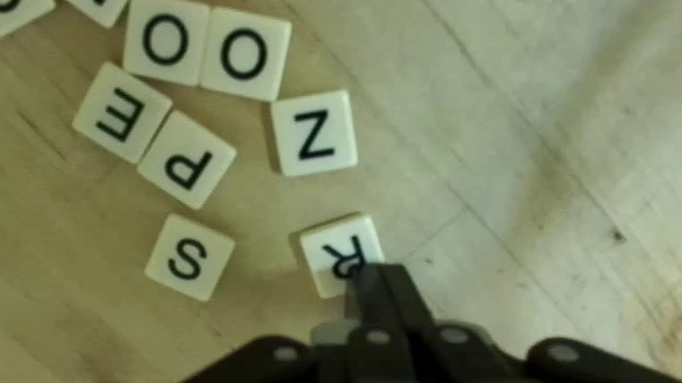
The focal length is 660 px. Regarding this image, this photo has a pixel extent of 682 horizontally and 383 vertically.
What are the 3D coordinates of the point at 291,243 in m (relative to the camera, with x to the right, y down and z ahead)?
(-0.013, 0.014, 0.172)

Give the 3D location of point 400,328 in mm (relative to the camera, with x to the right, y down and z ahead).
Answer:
(12, 28, 133)

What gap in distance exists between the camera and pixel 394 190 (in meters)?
0.170

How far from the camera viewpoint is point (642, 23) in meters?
0.165

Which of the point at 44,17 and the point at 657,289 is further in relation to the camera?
the point at 657,289

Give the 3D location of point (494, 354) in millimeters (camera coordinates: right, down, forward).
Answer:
(28, 31, 125)

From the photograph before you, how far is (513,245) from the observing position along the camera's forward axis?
17.6 cm

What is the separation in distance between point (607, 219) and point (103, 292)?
0.434 ft

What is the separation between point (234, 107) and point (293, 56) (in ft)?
0.061

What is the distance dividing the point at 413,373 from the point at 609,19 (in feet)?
0.324

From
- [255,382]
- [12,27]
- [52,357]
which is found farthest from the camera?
[52,357]

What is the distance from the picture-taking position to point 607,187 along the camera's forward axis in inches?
6.85

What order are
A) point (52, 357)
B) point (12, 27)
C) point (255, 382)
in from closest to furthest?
1. point (255, 382)
2. point (12, 27)
3. point (52, 357)

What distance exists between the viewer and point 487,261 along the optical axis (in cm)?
17.7

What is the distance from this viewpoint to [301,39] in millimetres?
159

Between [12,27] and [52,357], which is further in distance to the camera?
[52,357]

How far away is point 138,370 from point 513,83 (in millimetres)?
124

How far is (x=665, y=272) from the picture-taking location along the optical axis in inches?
7.11

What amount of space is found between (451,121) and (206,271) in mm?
72

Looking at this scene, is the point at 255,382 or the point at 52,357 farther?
the point at 52,357

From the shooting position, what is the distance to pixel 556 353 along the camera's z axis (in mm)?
124

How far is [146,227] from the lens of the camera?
6.61 inches
